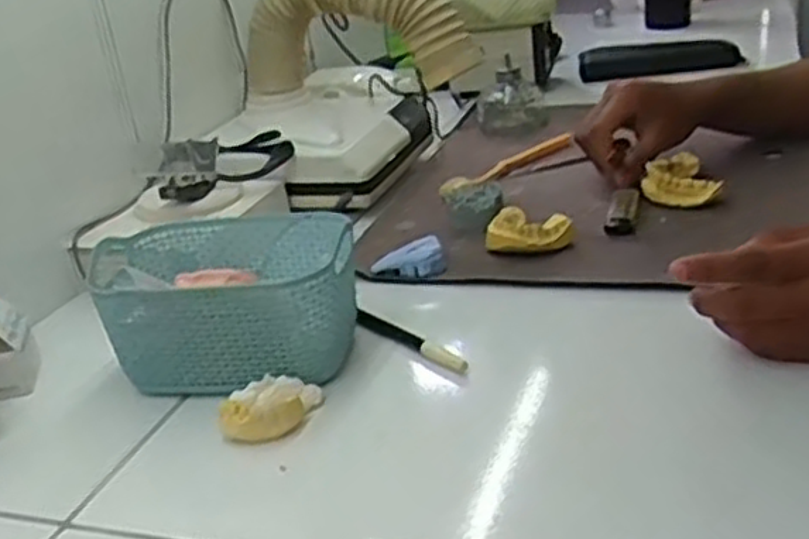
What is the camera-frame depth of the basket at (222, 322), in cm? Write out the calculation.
Edges: (91, 300), (355, 277)
Actual size across the line of sight ≈ 18.2 cm
Apparent size = sqrt((355 - 91)^2 + (300 - 277)^2) = 265 px
Focal length ≈ 920 px
Depth = focal length * actual size / apparent size = 920 * 18.2 / 265 = 63.2 cm
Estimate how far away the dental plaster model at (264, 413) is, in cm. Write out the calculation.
Edges: (222, 435), (319, 386)
Actual size across the line of sight ≈ 6.7 cm
Apparent size = sqrt((319 - 222)^2 + (435 - 386)^2) = 109 px
Depth = focal length * actual size / apparent size = 920 * 6.7 / 109 = 56.6 cm
